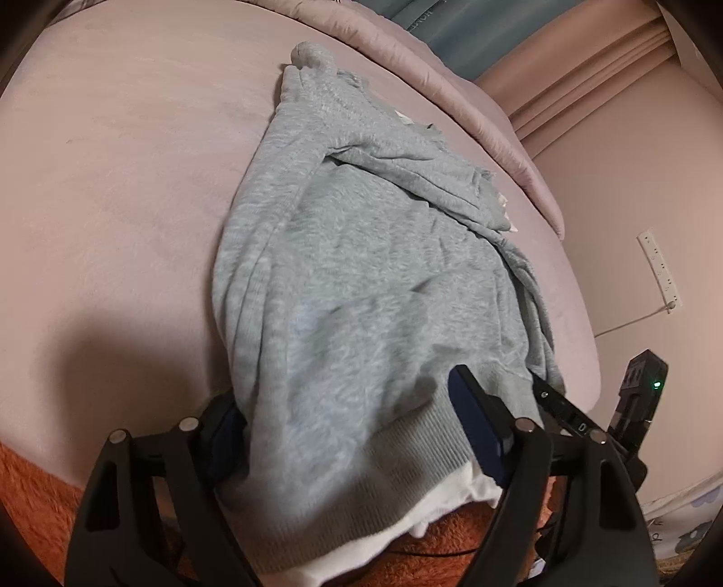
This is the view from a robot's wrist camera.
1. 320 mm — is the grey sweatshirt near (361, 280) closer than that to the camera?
Yes.
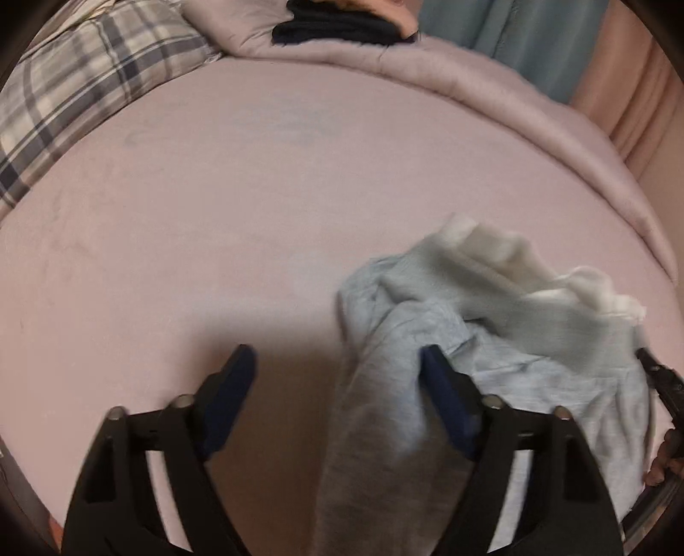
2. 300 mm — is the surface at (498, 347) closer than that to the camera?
Yes.
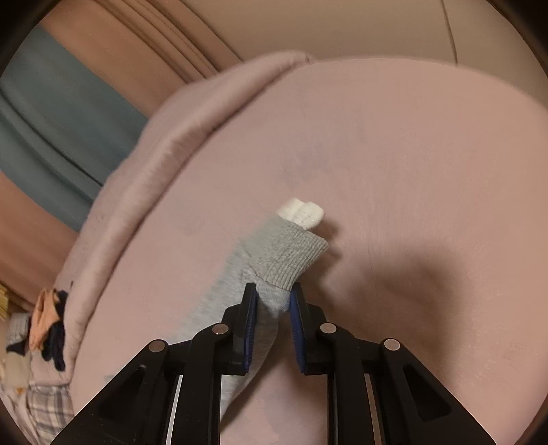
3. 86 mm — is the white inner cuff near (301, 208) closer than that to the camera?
No.
